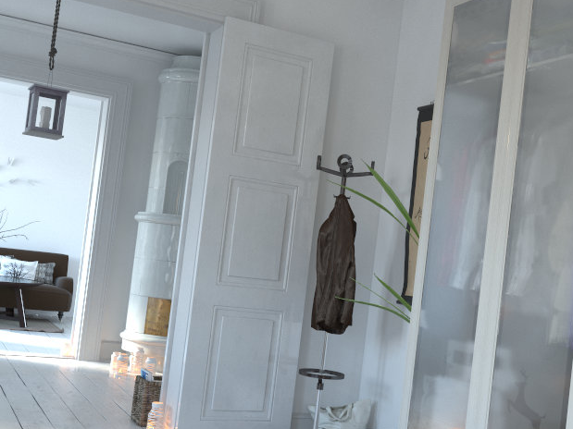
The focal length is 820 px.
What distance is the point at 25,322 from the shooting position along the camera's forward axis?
9266 mm

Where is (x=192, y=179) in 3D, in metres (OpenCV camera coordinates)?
(-0.55, -0.20, 4.82)

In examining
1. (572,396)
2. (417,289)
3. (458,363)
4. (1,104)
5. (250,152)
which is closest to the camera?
(572,396)

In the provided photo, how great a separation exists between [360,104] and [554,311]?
166 centimetres

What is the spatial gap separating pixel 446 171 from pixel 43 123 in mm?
2803

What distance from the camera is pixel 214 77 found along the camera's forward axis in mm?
4647

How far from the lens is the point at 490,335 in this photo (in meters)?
2.74

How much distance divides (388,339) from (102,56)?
4048 mm

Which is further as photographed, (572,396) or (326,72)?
(326,72)

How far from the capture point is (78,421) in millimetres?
4775

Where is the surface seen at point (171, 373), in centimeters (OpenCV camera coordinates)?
(-65, 90, 466)

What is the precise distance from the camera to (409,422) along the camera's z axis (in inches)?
227

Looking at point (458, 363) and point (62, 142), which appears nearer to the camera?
point (458, 363)

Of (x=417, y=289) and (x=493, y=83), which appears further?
(x=493, y=83)

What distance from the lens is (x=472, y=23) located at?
6.14m

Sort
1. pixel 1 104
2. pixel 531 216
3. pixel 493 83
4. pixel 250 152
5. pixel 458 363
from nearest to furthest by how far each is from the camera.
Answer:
pixel 250 152
pixel 531 216
pixel 458 363
pixel 493 83
pixel 1 104

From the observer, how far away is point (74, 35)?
7.19 m

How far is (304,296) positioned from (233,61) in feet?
4.51

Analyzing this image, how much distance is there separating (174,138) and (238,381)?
3.10 m

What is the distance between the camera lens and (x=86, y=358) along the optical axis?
23.8ft

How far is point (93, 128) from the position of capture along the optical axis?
37.0 ft

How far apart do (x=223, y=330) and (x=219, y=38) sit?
5.34ft

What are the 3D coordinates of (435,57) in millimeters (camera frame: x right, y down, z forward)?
(851, -895, 4671)
